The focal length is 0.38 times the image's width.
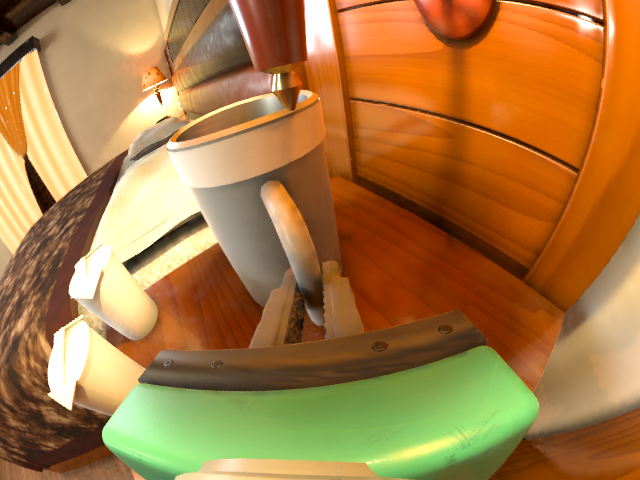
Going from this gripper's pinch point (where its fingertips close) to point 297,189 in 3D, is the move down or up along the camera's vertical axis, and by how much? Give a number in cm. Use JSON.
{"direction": "up", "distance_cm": 6.4}

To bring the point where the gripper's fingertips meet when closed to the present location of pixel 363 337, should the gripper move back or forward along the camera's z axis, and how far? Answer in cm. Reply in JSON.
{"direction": "back", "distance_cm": 11.5}

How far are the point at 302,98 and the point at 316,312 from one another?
0.170 meters

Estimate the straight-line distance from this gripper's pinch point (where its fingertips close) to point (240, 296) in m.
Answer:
0.141

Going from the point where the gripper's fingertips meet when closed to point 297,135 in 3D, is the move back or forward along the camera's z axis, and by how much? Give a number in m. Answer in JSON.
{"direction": "back", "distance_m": 0.044}

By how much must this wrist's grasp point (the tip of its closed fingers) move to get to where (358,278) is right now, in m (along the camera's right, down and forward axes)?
(0.049, 0.015, 0.092)

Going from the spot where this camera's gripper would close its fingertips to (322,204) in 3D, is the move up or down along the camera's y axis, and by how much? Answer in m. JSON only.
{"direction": "up", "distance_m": 0.058}

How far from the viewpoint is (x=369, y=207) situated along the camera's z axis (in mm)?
367

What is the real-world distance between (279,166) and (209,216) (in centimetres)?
7.1

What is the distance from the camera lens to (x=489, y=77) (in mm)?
157

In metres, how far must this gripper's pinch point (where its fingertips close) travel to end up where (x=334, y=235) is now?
0.062

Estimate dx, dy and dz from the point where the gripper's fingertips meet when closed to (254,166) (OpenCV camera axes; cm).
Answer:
(-3.4, -7.3, -4.8)

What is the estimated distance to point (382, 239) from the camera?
31.4cm

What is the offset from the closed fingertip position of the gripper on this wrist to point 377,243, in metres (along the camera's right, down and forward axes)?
(0.079, -0.025, 0.127)

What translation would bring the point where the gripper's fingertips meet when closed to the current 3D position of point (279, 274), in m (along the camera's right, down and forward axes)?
(-0.030, 0.000, 0.022)

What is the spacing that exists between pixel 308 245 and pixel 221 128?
0.164m

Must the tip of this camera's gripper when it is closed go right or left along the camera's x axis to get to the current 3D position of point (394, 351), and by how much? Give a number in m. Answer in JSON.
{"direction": "right", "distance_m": 0.025}

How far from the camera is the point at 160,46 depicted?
1426mm

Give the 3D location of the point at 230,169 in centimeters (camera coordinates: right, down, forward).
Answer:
(-5.3, -4.2, 13.3)

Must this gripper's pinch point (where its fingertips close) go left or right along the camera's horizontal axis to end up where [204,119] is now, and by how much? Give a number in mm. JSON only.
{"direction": "left", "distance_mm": 103}
